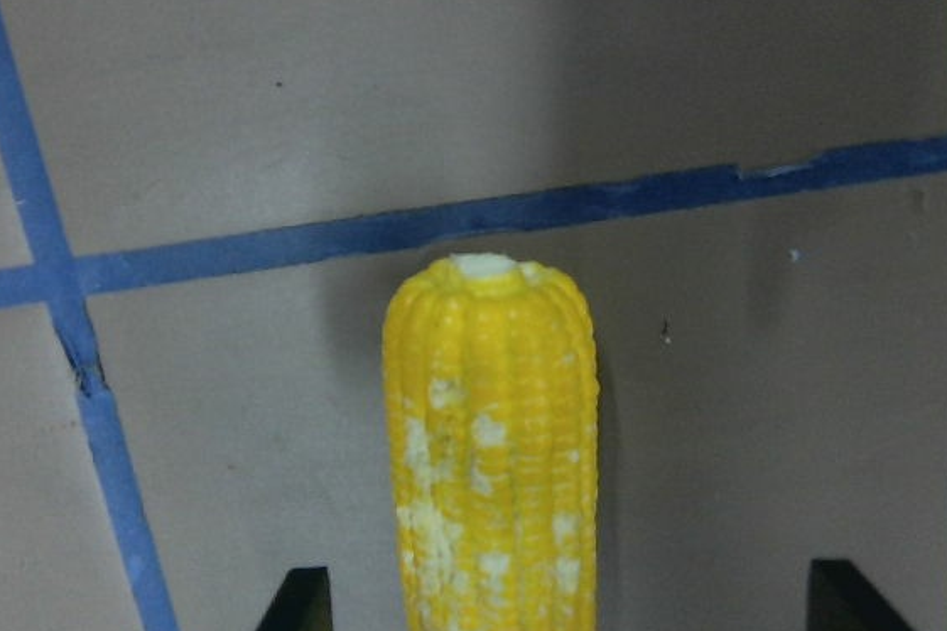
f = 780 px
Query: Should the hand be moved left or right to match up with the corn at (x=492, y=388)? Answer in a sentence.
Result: Aligning the TCP with the corn at (x=492, y=388) requires a shift to the left.
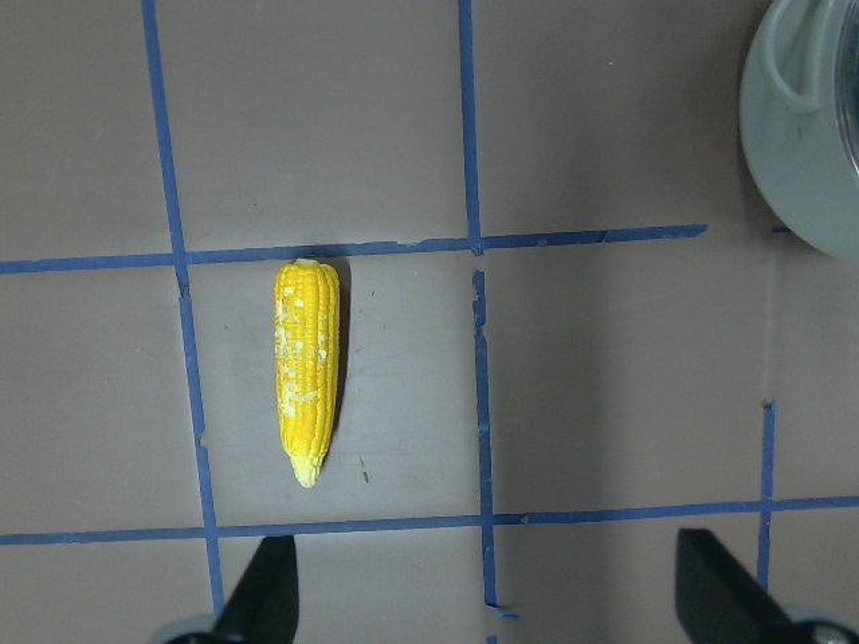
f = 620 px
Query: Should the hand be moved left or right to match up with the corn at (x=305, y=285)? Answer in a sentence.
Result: Aligning the TCP with the corn at (x=305, y=285) requires a shift to the left.
